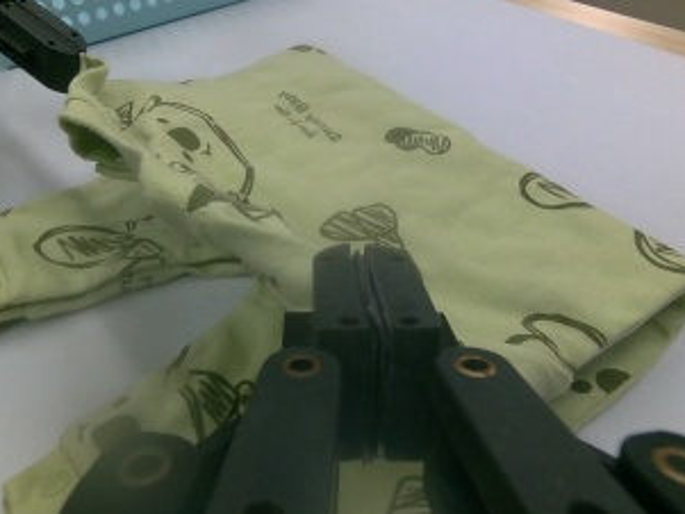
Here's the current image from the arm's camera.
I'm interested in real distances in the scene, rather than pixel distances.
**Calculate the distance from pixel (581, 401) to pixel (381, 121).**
15 cm

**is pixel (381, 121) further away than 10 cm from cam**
yes

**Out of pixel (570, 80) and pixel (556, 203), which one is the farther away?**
pixel (570, 80)

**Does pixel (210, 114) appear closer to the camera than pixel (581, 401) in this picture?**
no

